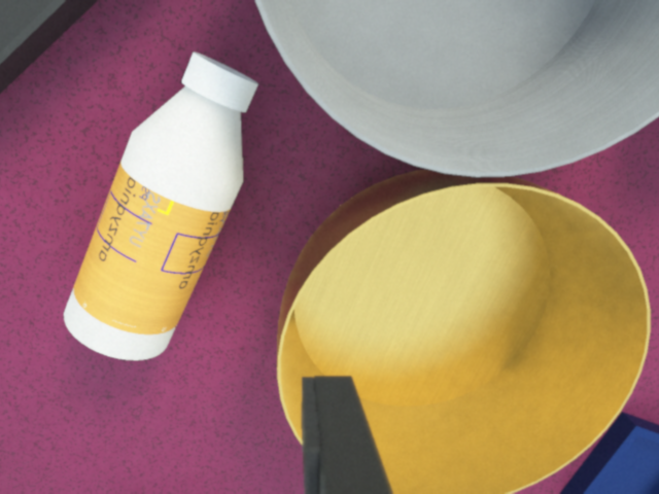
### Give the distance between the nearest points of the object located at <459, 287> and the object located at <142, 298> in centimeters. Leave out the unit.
3.9

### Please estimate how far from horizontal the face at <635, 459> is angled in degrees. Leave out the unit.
0

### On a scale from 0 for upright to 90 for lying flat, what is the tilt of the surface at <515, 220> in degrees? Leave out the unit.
90

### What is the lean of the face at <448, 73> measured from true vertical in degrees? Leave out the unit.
90

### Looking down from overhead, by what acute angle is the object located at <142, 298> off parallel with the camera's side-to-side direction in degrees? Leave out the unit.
63

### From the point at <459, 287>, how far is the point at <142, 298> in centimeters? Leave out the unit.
17.1

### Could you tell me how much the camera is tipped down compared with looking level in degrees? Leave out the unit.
68

